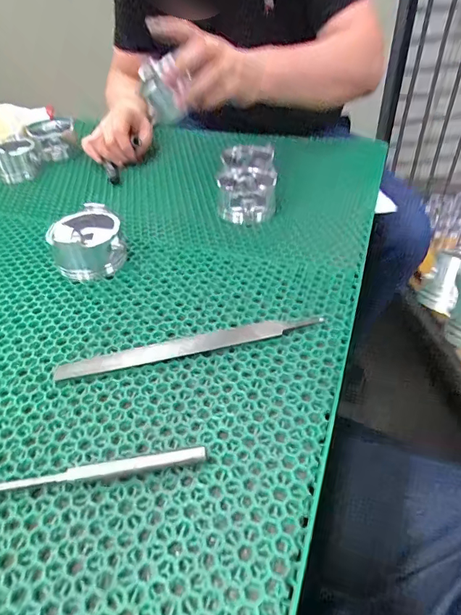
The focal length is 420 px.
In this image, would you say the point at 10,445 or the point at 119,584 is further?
the point at 10,445

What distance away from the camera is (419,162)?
1367mm

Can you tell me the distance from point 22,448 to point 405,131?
4.207ft

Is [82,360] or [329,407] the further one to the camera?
[82,360]

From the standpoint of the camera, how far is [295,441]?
0.313 m

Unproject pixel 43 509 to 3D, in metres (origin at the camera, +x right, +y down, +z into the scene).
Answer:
(-0.124, 0.134, 0.280)

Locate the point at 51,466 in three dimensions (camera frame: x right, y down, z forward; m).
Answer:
(-0.128, 0.114, 0.302)

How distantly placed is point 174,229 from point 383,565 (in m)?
0.443

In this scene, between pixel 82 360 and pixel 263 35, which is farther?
pixel 263 35

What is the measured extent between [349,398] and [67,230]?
941 mm

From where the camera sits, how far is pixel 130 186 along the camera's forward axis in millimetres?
638

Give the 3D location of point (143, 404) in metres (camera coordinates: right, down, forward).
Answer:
(-0.070, 0.078, 0.340)

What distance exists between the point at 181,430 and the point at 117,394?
6.5 centimetres

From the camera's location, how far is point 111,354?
14.88 inches

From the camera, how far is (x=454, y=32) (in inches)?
48.26

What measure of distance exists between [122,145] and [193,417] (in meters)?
0.494

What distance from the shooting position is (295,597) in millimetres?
242

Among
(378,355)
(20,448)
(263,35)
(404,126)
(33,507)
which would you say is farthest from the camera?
(404,126)

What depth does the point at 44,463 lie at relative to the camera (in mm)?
304

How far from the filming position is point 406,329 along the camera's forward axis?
1047mm

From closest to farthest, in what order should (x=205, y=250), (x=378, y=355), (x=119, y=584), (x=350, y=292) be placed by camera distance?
(x=119, y=584) < (x=350, y=292) < (x=205, y=250) < (x=378, y=355)

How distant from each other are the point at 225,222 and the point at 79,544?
39.2 cm

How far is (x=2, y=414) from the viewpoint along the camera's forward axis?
0.337 metres
